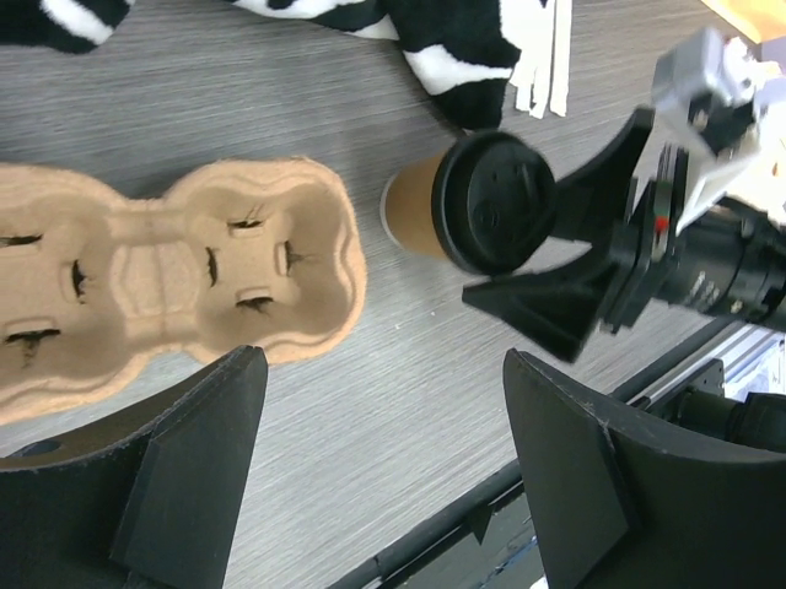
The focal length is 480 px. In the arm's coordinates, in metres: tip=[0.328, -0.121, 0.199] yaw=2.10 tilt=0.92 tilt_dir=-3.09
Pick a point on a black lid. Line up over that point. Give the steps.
Black lid: at (495, 187)
Going straight down, the gripper lands at: (252, 309)
Error right in the picture ≈ 0.120 m
Error up in the picture ≈ 0.069 m
Picture right, in the arm's axes = (cos(yaw), sin(yaw)) = (cos(2.10), sin(2.10)) = (-0.505, 0.863)
Picture up, in the arm's axes = (-sin(yaw), cos(yaw)) = (-0.863, -0.505)
Move = error right * picture right + error up * picture up = 0.120 * (-0.505, 0.863) + 0.069 * (-0.863, -0.505) = (-0.120, 0.069) m
New position = tip + move = (0.328, -0.121) + (-0.120, 0.069) = (0.208, -0.052) m
Length of the move = sqrt((-0.120)^2 + 0.069^2) = 0.138 m
Already lined up (within 0.02 m)? 0.138 >= 0.02, so no
